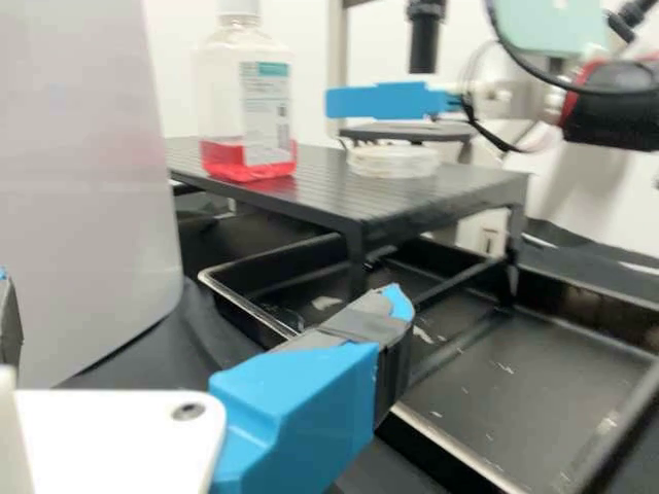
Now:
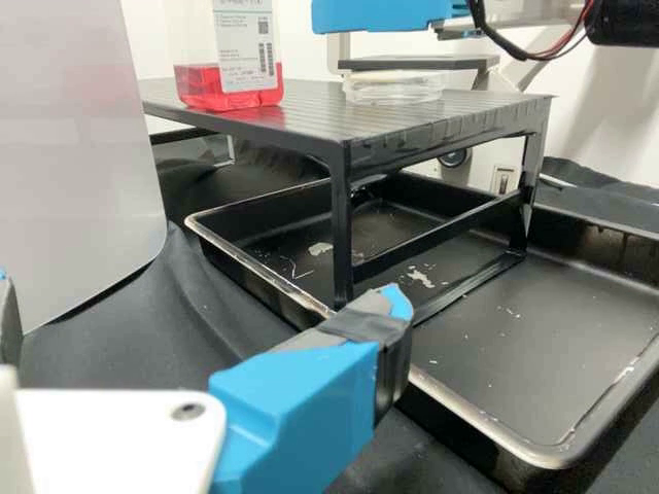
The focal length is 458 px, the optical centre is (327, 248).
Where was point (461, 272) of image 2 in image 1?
[457, 328]
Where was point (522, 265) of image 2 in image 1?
[510, 322]
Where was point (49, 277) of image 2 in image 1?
[78, 332]
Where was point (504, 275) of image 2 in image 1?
[494, 331]
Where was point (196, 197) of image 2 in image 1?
[202, 250]
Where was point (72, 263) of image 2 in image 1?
[98, 319]
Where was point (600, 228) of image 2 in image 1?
[578, 290]
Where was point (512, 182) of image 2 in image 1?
[497, 242]
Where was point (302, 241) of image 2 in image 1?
[306, 295]
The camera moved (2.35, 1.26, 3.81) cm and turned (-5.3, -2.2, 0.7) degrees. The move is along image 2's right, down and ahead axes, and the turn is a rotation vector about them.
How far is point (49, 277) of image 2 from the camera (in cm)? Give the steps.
In image 1: (78, 332)
Lens distortion: small
Corrected for the turn = (78, 332) rotated by (5.3, 2.2, -0.7) degrees = (104, 290)
Shift in x = 104 − 49 = 55 px
Pixels from centre = 104 − 327 = -223 px
Depth = (focal length × move right − pixels from centre × move ahead) ÷ shift = (458 × 2.35 − (-223) × 3.81) ÷ 55 = (1076.3 − (-849.63)) ÷ 55 = 1925.93 ÷ 55 = 35.0 cm
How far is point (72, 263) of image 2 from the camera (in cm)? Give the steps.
In image 1: (98, 319)
Lens distortion: small
Corrected for the turn = (98, 319) rotated by (5.3, 2.2, -0.7) degrees = (122, 278)
Shift in x = 122 − 72 = 50 px
Pixels from centre = 122 − 327 = -205 px
Depth = (focal length × move right − pixels from centre × move ahead) ÷ shift = (458 × 2.35 − (-205) × 3.81) ÷ 50 = (1076.3 − (-781.05)) ÷ 50 = 1857.35 ÷ 50 = 37.1 cm
